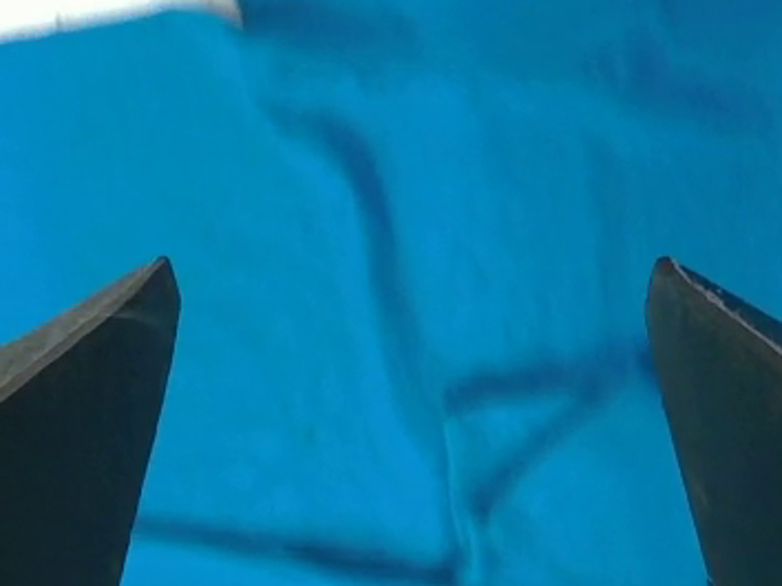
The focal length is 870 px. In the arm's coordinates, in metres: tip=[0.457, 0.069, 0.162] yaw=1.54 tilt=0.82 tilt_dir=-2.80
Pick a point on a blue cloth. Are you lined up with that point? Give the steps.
Blue cloth: pixel (579, 27)
Where the gripper would land if lowered straight down: (573, 182)
Offset right in the image ≈ 0.001 m
Offset up in the image ≈ 0.049 m
Image right, in the arm's axes = (cos(yaw), sin(yaw)) = (cos(1.54), sin(1.54)) = (0.031, 1.000)
Image up, in the arm's axes = (-sin(yaw), cos(yaw)) = (-1.000, 0.031)
Move = offset right × image right + offset up × image up = 0.001 × (0.031, 1.000) + 0.049 × (-1.000, 0.031) = (-0.049, 0.003) m
New position = tip + move = (0.457, 0.069) + (-0.049, 0.003) = (0.408, 0.072) m
Length of the move = √((-0.049)² + 0.003²) = 0.049 m
Lined up (within 0.02 m)? 0.049 ≥ 0.02, so no
